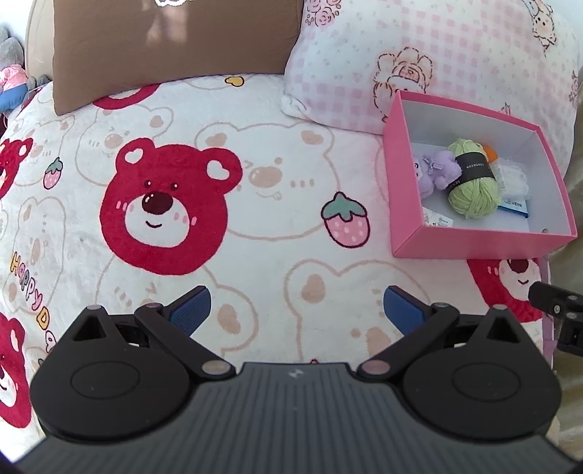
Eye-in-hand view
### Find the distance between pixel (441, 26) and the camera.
302mm

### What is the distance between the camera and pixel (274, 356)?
281mm

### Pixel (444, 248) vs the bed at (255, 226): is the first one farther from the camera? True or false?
false

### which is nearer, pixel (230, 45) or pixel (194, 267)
pixel (194, 267)

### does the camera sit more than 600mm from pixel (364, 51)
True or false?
false

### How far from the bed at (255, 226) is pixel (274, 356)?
167mm

